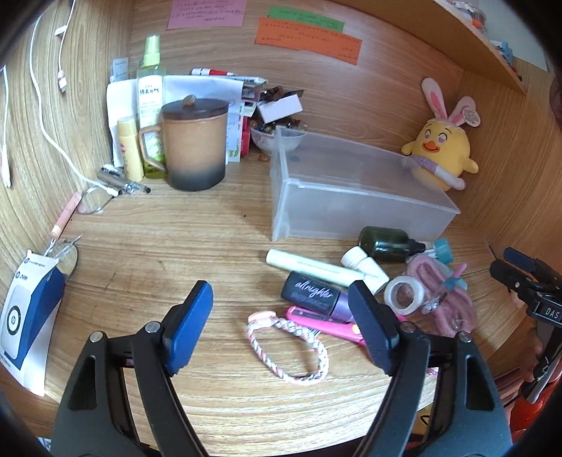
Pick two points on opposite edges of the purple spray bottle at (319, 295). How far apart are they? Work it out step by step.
Actual span ≈ 2.7 cm
Edge pixels: (314, 313), (325, 281)
Span in the image = sqrt((325 - 314)^2 + (313 - 281)^2) = 34 px
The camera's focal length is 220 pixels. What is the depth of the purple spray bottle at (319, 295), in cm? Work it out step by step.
Distance = focal length * actual span / span in the image = 220 * 2.7 / 34 = 17.5 cm
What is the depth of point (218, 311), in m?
0.166
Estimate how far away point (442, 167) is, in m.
0.346
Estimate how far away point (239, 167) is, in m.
0.342
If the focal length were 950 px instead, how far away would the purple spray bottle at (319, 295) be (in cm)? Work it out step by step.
Distance = focal length * actual span / span in the image = 950 * 2.7 / 34 = 75.4 cm
